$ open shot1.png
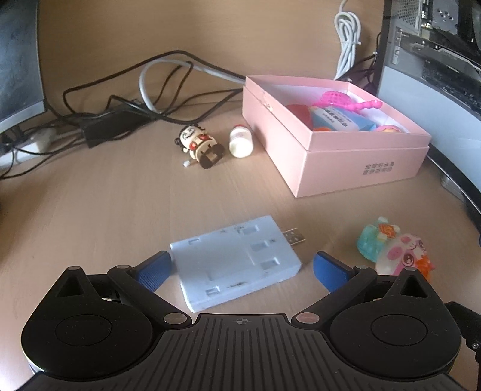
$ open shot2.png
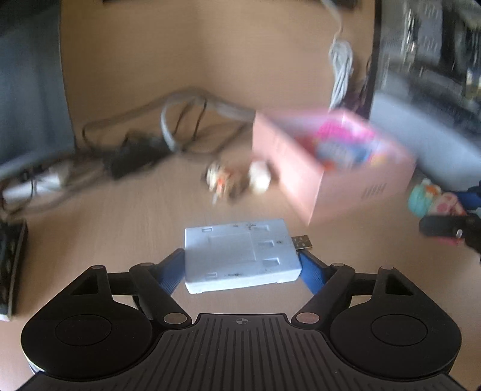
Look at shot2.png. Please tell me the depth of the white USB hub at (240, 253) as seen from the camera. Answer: 13.7 cm.
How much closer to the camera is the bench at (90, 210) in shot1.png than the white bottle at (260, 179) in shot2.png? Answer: 10.7 cm.
